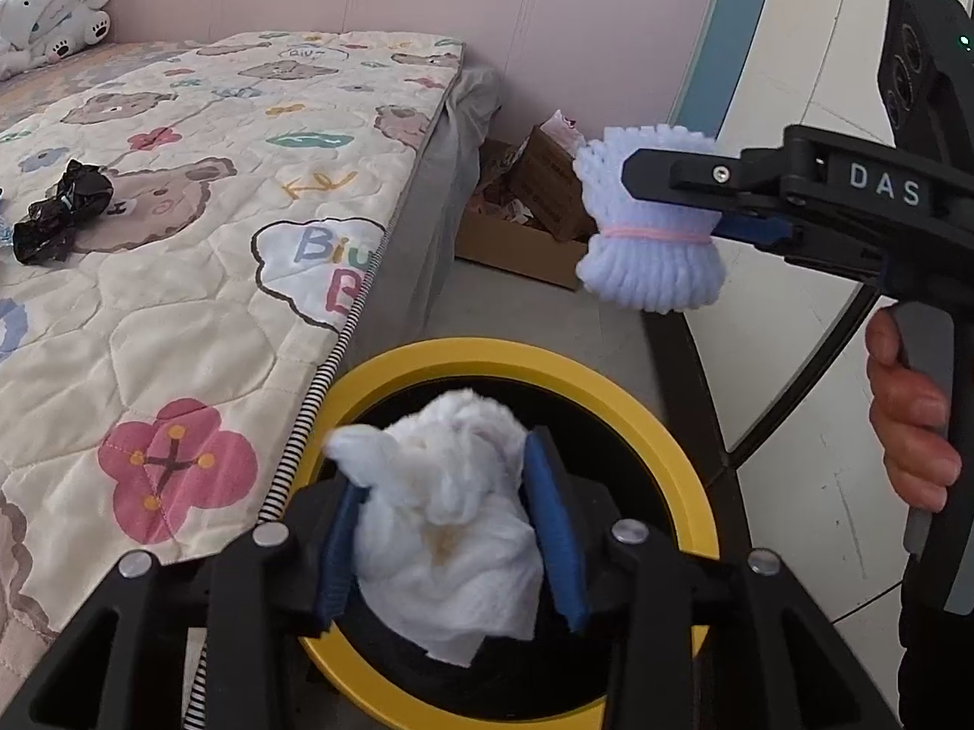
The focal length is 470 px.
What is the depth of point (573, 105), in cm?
144.3
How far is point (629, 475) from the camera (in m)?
0.321
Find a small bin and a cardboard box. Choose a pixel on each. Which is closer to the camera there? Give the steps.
Small bin: pixel (525, 718), depth ≈ 17.5 cm
Cardboard box: pixel (491, 241), depth ≈ 142.3 cm
Compare the depths: 17.5 < 142.3
Closer to the camera: small bin
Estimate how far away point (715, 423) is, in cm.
85.1
